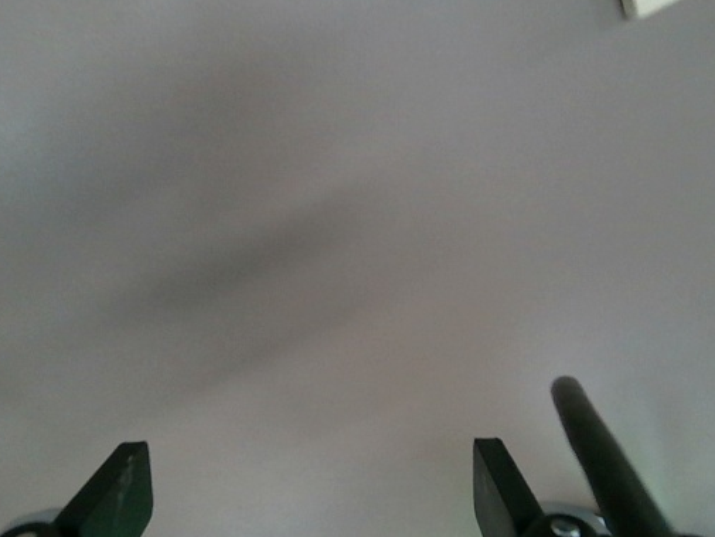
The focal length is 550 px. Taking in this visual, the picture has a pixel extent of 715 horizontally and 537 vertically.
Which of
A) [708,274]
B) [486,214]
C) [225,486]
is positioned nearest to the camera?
[486,214]

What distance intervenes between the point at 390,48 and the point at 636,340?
0.349m

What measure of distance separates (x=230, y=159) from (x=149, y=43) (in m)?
0.091

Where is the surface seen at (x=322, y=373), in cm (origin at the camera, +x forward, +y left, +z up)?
(48.7, 3.1, -9.2)

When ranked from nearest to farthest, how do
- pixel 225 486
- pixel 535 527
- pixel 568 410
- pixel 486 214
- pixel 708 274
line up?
pixel 535 527, pixel 568 410, pixel 486 214, pixel 708 274, pixel 225 486

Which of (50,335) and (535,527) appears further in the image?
(50,335)

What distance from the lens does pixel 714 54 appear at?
1.274ft

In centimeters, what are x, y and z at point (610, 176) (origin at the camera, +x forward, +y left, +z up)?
(42.6, -19.7, 7.2)

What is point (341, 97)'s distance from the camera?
37.5cm

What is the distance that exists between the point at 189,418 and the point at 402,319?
213 mm

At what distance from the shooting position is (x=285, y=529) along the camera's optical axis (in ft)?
1.899

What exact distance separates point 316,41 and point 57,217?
0.742 feet

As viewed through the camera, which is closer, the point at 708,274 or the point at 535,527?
the point at 535,527

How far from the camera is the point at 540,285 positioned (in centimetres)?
46.8

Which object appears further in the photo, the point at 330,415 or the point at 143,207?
the point at 330,415

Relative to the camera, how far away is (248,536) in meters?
0.578

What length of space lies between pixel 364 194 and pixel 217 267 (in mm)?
128

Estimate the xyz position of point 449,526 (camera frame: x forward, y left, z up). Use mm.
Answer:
(606, -100, -280)

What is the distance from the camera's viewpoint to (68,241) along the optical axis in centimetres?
40.3

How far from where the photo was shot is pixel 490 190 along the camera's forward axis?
1.382 ft

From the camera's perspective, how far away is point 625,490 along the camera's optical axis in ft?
0.381

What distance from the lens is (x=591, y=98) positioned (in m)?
0.395
